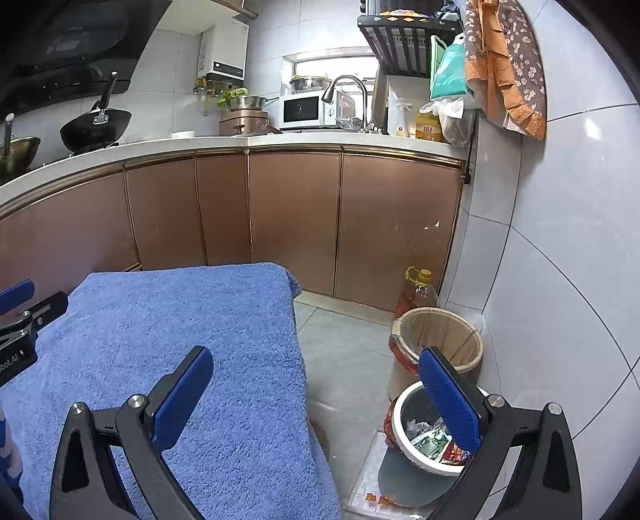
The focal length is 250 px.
Find the distance between the cabinets at (x=296, y=216) and pixel (x=472, y=267). -> The real-world distance between the cabinets at (x=296, y=216) and pixel (x=472, y=267) is approximately 728 mm.
Estimate the real-world distance between pixel (x=213, y=464) and pixel (x=126, y=155). -> In the real scene, pixel (x=213, y=464) and pixel (x=126, y=155) are separated by 777 mm, point to point.
Estimate depth: the cabinets at (x=296, y=216). -> In this image, the depth of the cabinets at (x=296, y=216) is roughly 1044 mm.
Please compare pixel (x=221, y=178) and pixel (x=126, y=155) and say which is nearer to the camera. -> Comparing how far pixel (x=221, y=178) and pixel (x=126, y=155) are from the camera, the nearer is pixel (x=126, y=155).
Checking: how far is pixel (x=213, y=464) from my camera right now? -> The distance between the lens and pixel (x=213, y=464) is 173 mm.
So how much further back is pixel (x=358, y=304) than pixel (x=213, y=393), then? -> The additional distance from the camera to pixel (x=358, y=304), beyond pixel (x=213, y=393), is 858 mm.
Give the depth of pixel (x=472, y=267) relative to the camera. -> Seen from the camera, pixel (x=472, y=267) lies at a depth of 661 mm.
How far into the scene is pixel (x=201, y=359), counting from the camera? -> In this image, the depth of pixel (x=201, y=359) is roughly 94 mm.
